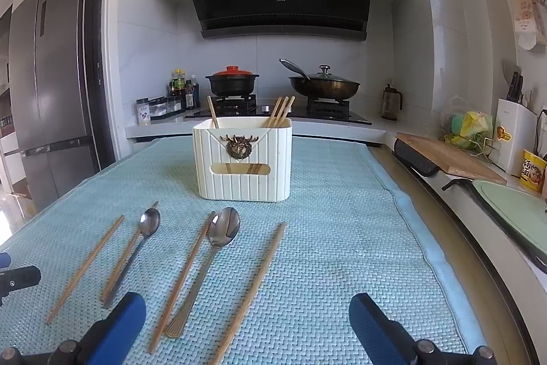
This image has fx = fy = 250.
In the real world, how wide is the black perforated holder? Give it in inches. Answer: This photo doesn't show any black perforated holder.
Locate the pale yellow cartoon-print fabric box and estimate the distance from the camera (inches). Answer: I can't spot any pale yellow cartoon-print fabric box.
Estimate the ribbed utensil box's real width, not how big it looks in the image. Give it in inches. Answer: 6.1 inches
